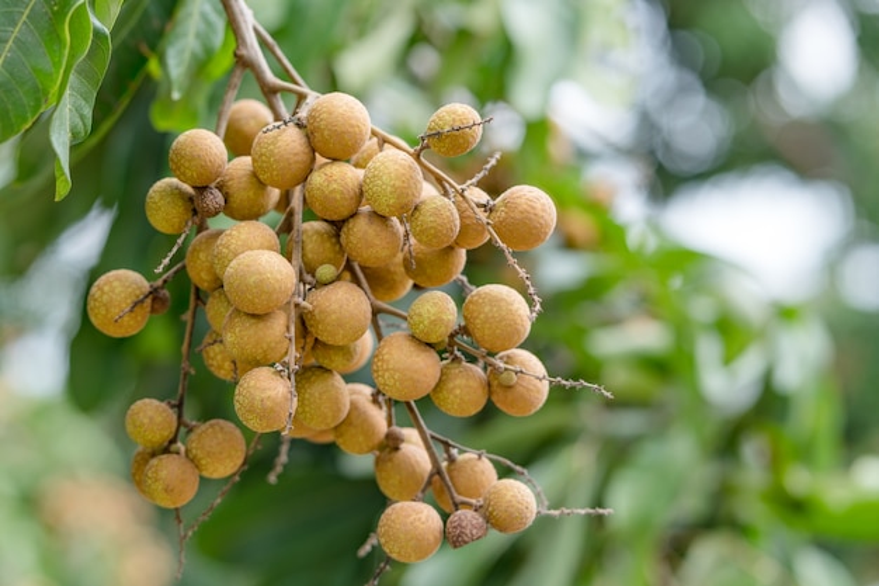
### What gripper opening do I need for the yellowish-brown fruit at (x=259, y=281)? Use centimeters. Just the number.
2.4

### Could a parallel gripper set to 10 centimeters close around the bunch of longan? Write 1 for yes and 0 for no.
0

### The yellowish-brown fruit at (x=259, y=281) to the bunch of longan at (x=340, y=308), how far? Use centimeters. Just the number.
3.0

